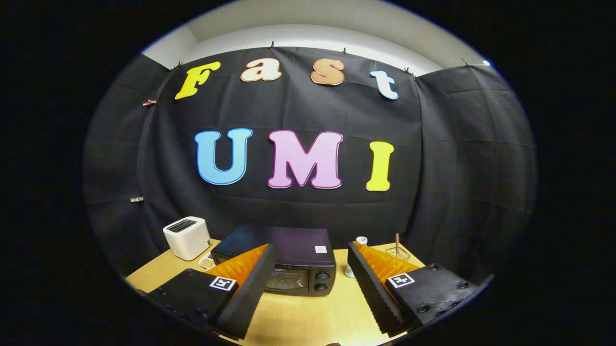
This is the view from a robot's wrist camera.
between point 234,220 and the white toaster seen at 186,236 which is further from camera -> Point 234,220
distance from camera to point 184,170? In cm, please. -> Roughly 69.5 centimetres
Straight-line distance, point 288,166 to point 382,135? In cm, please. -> Roughly 58.5 centimetres
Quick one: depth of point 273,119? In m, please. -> Roughly 0.756 metres
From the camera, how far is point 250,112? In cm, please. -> Roughly 73.5 centimetres
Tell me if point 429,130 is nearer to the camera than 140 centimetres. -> Yes
